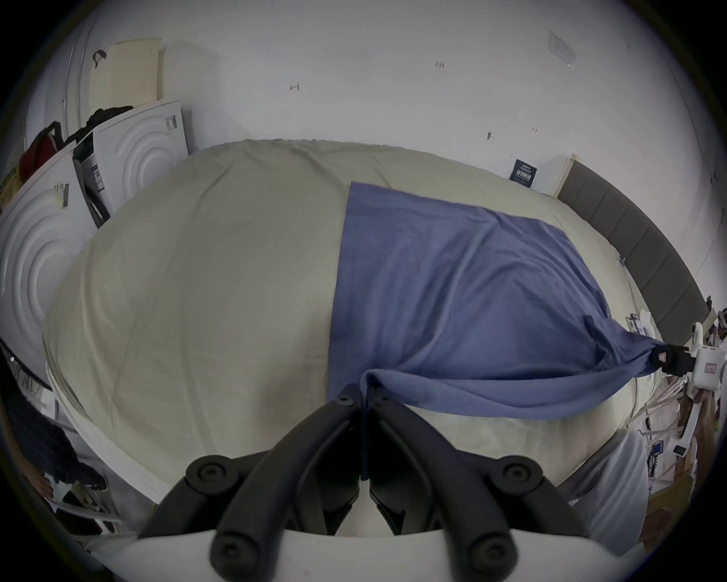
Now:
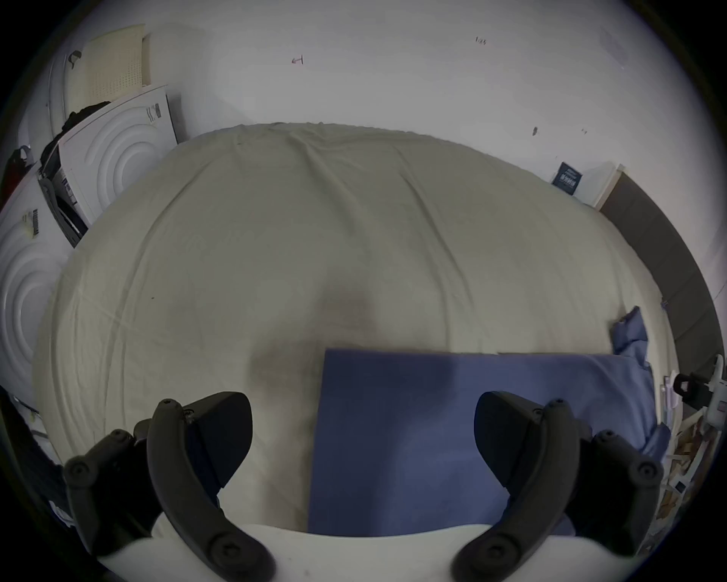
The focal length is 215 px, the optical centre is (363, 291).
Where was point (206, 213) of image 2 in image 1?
[250, 186]
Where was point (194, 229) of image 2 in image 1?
[244, 193]
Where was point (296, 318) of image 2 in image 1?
[321, 221]
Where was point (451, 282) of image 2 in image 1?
[402, 211]
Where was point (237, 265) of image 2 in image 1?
[283, 205]
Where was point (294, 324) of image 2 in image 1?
[320, 223]
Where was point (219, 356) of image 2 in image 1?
[278, 236]
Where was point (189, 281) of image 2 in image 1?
[250, 213]
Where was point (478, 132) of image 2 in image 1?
[438, 141]
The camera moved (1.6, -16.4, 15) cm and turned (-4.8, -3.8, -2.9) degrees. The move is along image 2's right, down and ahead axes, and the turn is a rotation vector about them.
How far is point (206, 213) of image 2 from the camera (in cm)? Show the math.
Match in image 1: (250, 186)
Lens distortion: too large to triangulate
Depth ≈ 24.3 cm
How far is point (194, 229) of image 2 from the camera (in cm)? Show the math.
Match in image 1: (244, 193)
Lens distortion: too large to triangulate
Depth ≈ 22.3 cm
